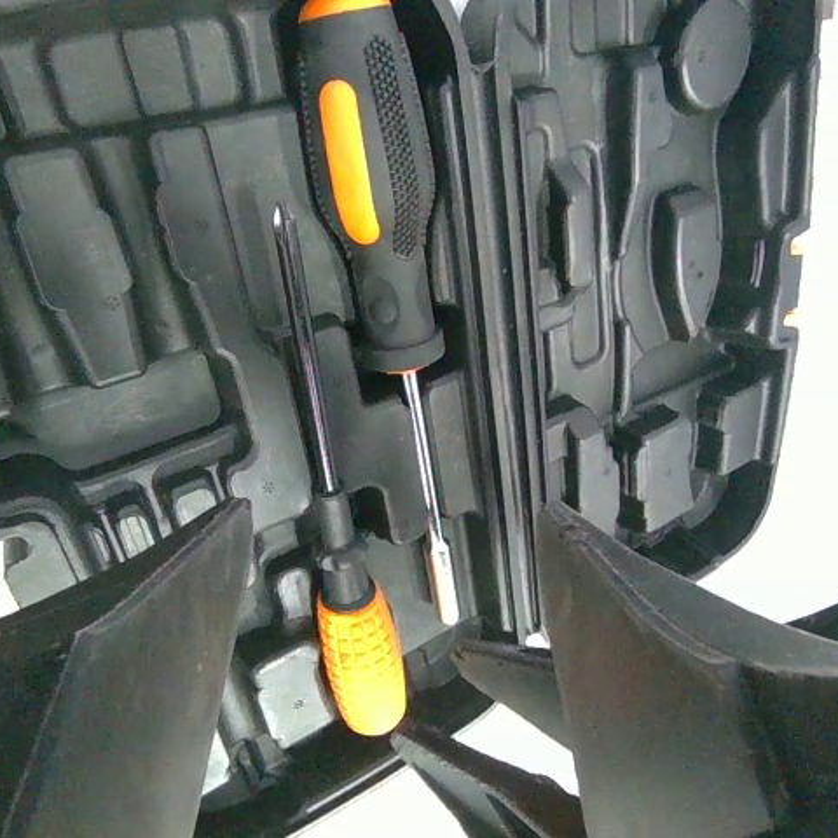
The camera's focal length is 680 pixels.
Input: Swinging the camera left or right: which one points it more away from the case at (72, 166)?
Output: right
Input: Which half, top or bottom, does the case at (72, 166) occupy after the frame is given a three-quarter turn anticlockwise?
Output: top
